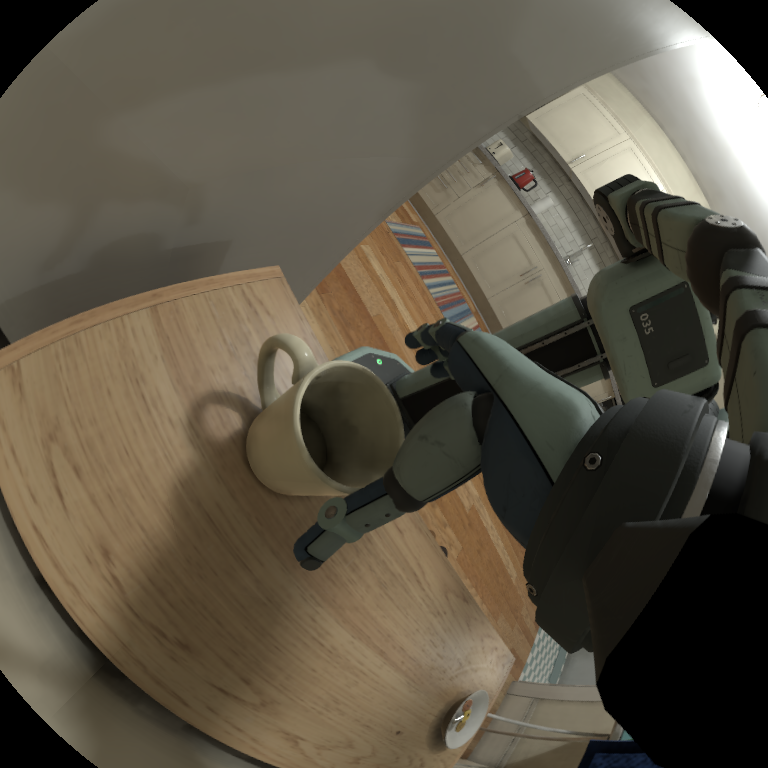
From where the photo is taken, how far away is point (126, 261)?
194 millimetres

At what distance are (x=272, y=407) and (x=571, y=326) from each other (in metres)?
0.625

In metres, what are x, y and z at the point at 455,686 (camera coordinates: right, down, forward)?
(0.097, 0.412, 0.228)

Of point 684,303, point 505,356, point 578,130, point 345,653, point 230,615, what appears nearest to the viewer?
point 505,356

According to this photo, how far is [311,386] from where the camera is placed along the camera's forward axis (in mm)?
193

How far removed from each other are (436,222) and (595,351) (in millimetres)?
2304

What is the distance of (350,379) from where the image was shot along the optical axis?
0.627 feet

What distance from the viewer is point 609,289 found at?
0.339 m

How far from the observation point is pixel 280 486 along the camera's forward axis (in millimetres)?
179

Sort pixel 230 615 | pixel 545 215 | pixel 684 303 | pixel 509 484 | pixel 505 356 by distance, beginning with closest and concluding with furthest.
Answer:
pixel 509 484
pixel 505 356
pixel 230 615
pixel 684 303
pixel 545 215

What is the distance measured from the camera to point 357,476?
18.9 cm

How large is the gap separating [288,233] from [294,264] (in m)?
0.103

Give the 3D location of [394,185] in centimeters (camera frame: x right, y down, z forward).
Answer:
(1.6, -29.5, 35.9)

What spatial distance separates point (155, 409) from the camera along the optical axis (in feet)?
0.526

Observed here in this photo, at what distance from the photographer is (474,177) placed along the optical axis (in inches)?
75.83

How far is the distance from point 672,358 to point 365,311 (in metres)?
1.233

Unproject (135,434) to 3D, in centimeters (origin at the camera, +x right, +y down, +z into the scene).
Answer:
(-17.1, 3.5, 14.4)

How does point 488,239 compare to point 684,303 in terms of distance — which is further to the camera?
point 488,239

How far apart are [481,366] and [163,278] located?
368 millimetres

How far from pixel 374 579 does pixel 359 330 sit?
3.725 ft

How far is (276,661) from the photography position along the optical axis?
0.140 meters

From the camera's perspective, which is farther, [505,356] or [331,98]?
[331,98]

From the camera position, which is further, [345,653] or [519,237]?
[519,237]
